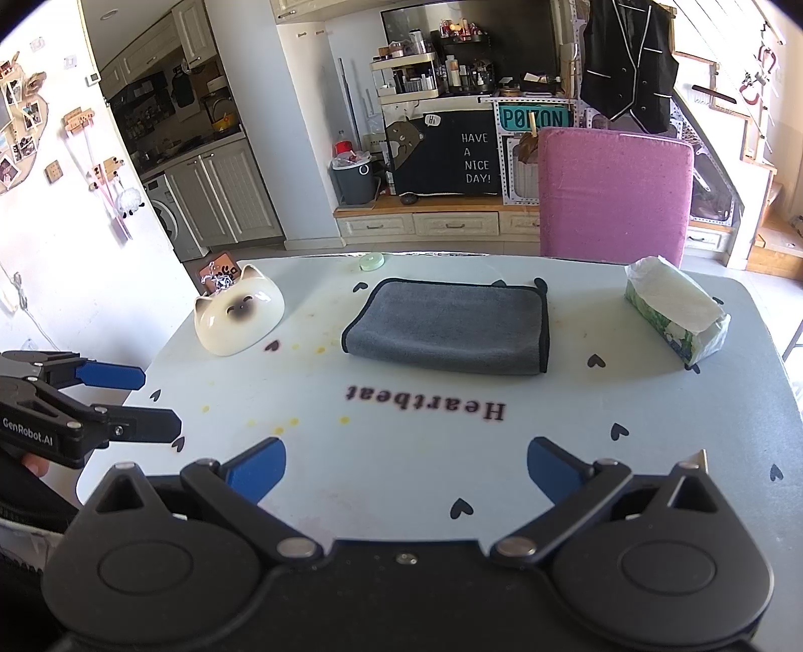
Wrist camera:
Viewed in portrait after an anticlockwise quarter-turn, does the tissue pack lie toward the bottom or top?
=> Top.
Moving sideways, through which edge could the tissue pack leave the frame only after the longer trip: right or left?
=> Left.
